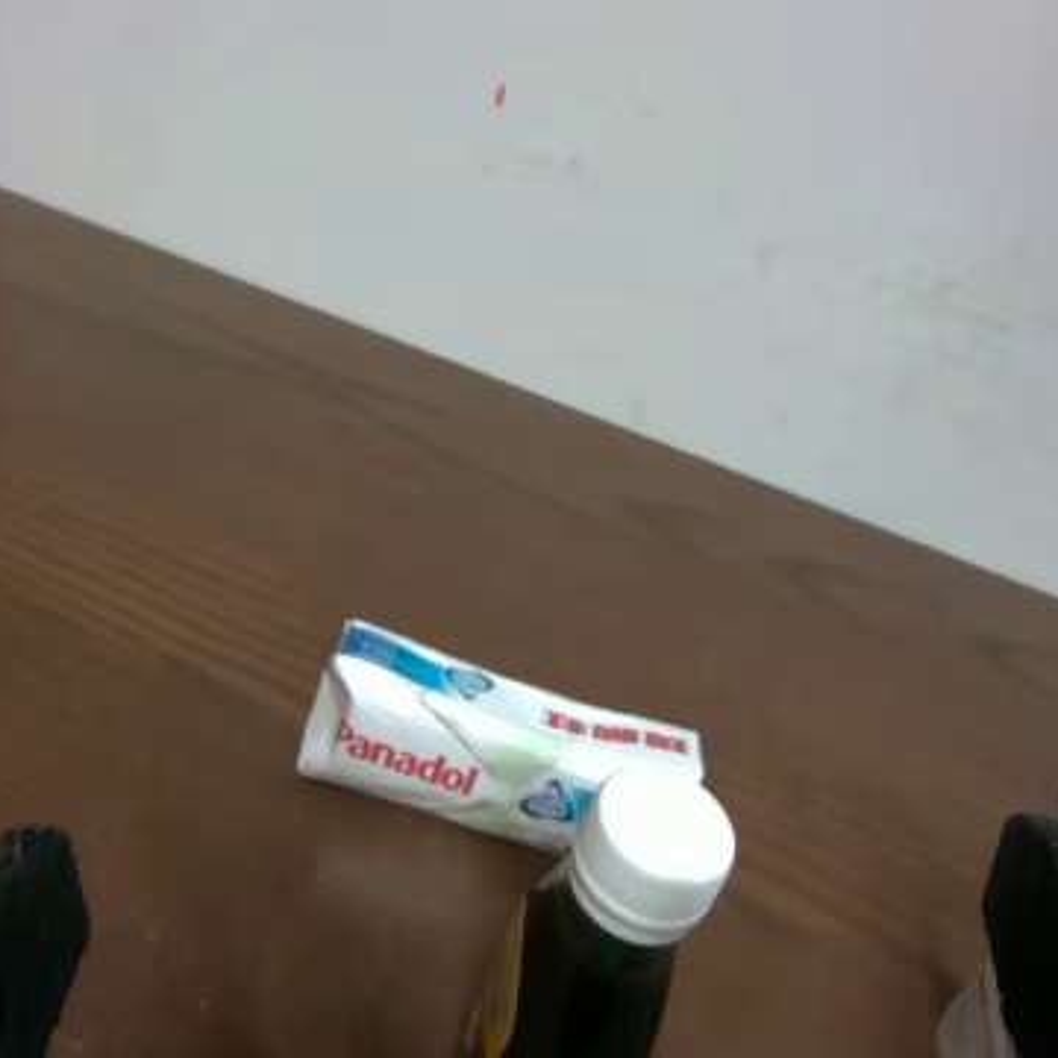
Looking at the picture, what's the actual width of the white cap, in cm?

2.9 cm

